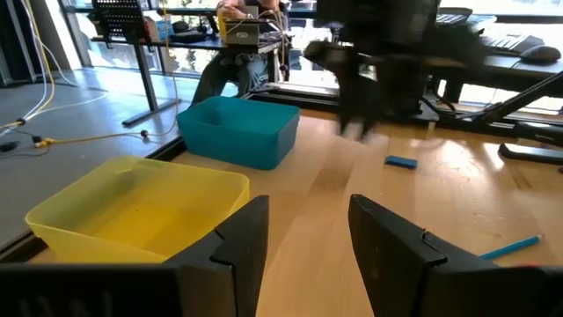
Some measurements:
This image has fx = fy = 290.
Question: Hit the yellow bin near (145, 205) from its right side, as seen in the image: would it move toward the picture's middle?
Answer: no

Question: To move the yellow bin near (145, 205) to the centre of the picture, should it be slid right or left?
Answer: right

